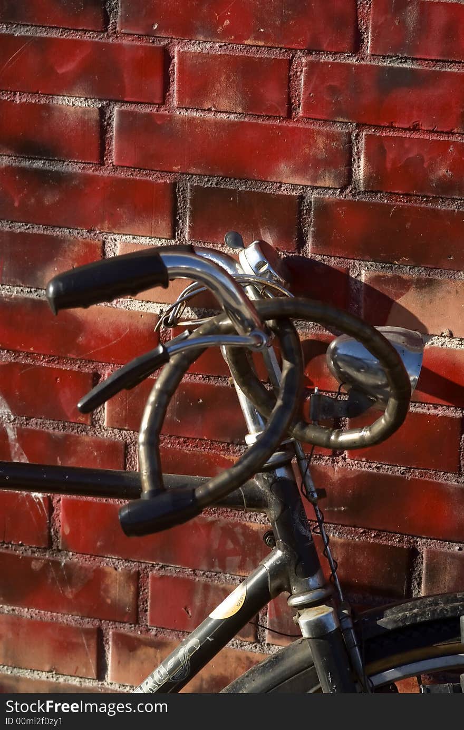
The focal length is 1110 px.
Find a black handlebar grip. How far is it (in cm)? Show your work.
Location: (107, 280)
Edge pixels: (47, 297), (164, 264)
Size in pixels = sqrt((164 - 47)^2 + (297 - 264)^2) = 122 px
Physical size: about 9.7 cm
Distance = focal length * physical size / size in pixels = 1110 * 9.7 / 122 = 88.3 cm
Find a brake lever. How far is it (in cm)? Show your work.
Location: (158, 361)
Edge pixels: (77, 404), (259, 332)
Size in pixels = sqrt((259 - 77)^2 + (404 - 332)^2) = 196 px
Physical size: about 15.4 cm
Distance = focal length * physical size / size in pixels = 1110 * 15.4 / 196 = 87.2 cm
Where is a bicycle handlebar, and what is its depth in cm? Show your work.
Location: (152, 276)
Edge pixels: (56, 276), (244, 293)
Size in pixels = sqrt((244 - 56)^2 + (293 - 276)^2) = 189 px
Physical size: about 15.2 cm
Distance = focal length * physical size / size in pixels = 1110 * 15.2 / 189 = 89.3 cm
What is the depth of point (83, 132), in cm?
134.1
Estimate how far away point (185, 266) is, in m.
0.906
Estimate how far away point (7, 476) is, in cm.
121.5
